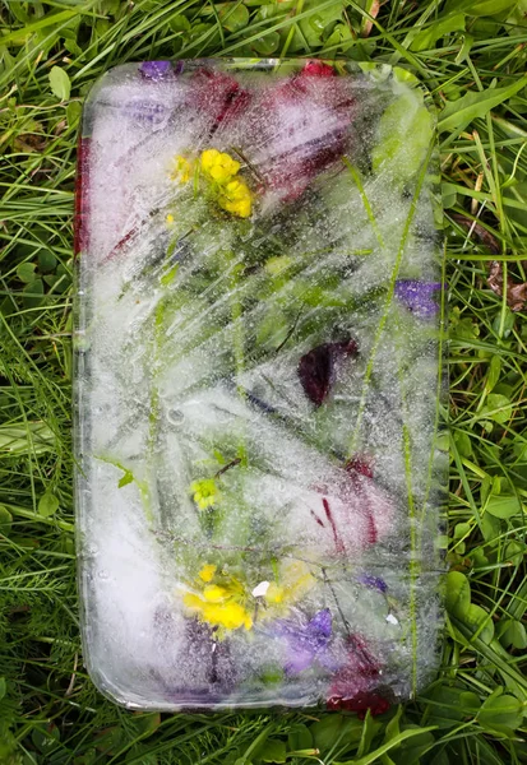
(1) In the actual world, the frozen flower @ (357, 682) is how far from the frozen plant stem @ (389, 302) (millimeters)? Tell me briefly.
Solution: Roughly 135 millimeters.
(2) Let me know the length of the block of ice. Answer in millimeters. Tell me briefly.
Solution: 223 millimeters end to end.
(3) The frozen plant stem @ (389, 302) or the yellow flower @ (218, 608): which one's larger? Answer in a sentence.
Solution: The frozen plant stem comes out bigger.
